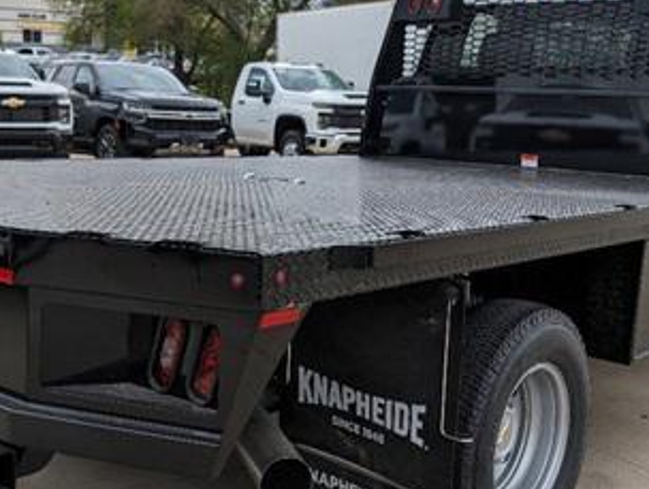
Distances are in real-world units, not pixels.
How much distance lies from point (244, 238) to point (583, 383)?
5.30ft

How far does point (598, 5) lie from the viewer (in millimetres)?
5270

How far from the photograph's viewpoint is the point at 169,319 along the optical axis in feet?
7.78

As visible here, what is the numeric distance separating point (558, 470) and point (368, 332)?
3.43ft

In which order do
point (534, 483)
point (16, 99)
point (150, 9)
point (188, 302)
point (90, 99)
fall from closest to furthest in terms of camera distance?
point (188, 302)
point (534, 483)
point (16, 99)
point (90, 99)
point (150, 9)

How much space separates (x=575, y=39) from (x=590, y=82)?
0.26 meters

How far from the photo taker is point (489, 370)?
2886 millimetres

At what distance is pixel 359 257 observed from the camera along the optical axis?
2.34 metres

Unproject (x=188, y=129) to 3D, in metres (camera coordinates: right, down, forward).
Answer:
(-2.11, -1.79, 15.50)

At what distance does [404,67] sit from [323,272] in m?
3.95

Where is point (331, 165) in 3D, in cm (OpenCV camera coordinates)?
(4, -43, 539)

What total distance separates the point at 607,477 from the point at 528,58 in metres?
2.40

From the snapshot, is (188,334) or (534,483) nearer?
(188,334)

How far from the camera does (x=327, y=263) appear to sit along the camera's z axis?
2.29 meters

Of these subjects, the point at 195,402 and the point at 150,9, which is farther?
the point at 150,9

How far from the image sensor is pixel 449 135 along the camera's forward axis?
19.0 feet

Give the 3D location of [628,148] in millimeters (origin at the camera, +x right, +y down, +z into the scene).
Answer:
(1548, -489, 5120)

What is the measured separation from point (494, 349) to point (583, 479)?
140 cm

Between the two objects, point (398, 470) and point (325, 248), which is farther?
point (398, 470)

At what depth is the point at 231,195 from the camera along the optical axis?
3.56 m

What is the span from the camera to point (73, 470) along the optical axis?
13.1 feet

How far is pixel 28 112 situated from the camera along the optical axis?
13.4 metres

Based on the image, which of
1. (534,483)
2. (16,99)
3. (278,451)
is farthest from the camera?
(16,99)
